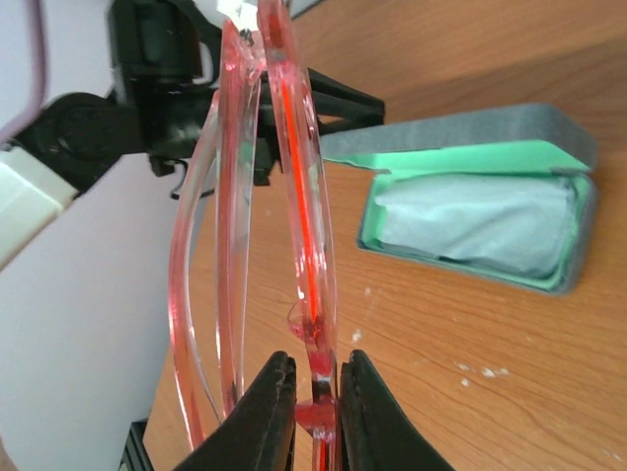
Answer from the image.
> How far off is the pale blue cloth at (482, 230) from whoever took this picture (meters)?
The pale blue cloth at (482, 230) sits about 0.249 m away.
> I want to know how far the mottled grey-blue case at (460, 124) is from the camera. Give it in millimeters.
Its depth is about 187 mm.
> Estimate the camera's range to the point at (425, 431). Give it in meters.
Looks like 0.252 m.
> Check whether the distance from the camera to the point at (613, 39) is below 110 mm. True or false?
False.
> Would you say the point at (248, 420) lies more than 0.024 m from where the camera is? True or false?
True.
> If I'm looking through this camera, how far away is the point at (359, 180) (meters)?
It's 0.362 m away.
